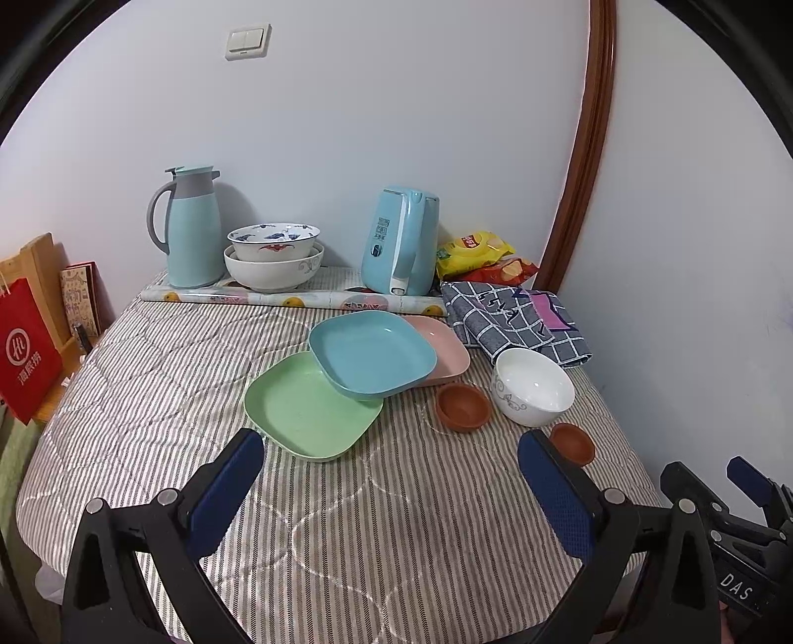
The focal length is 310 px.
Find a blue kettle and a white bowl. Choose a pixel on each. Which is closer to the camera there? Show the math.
Blue kettle: pixel (397, 264), depth ≈ 49.9 cm
White bowl: pixel (533, 390), depth ≈ 40.8 cm
Depths: 40.8 < 49.9
Answer: white bowl
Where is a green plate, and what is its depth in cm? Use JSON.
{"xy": [293, 403], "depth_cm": 34.8}
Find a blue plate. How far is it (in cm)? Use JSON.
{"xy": [370, 354], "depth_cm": 39.3}
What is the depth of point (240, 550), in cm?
20.2
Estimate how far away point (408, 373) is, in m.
0.365
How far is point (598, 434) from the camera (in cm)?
38.1
